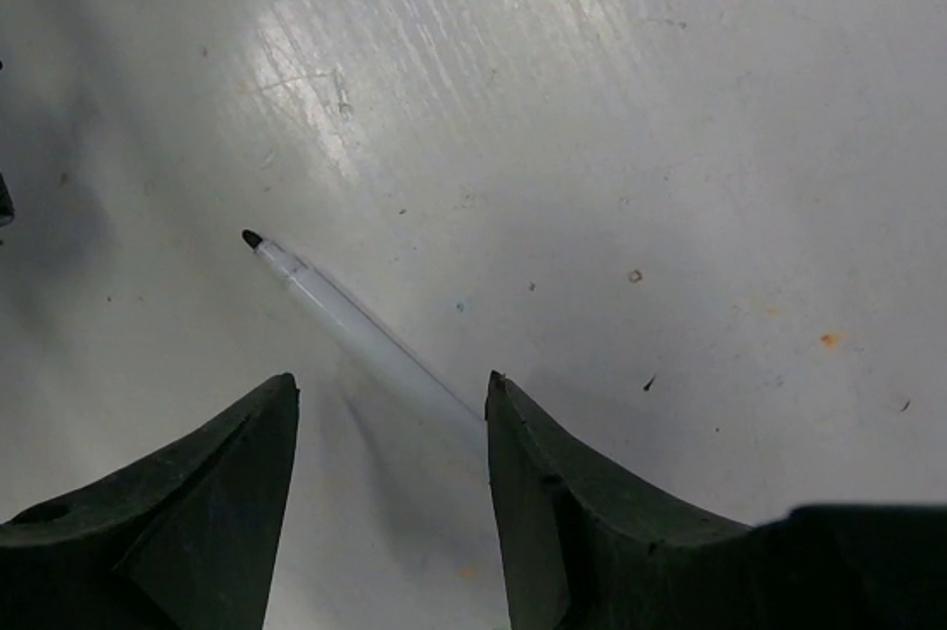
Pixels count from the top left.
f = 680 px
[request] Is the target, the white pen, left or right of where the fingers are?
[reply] left
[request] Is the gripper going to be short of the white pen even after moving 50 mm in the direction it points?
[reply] no
